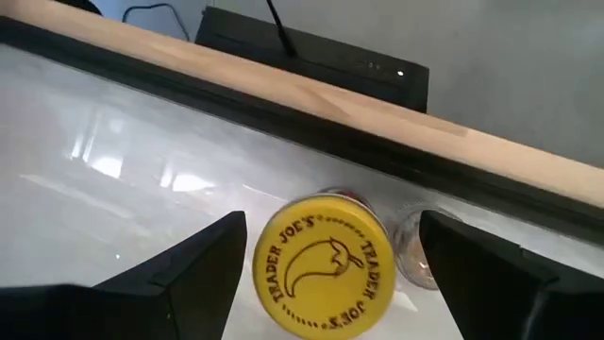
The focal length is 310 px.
How much distance separates the camera from the yellow-lid jar at <325, 257> in inches? Round it.
roughly 4 inches
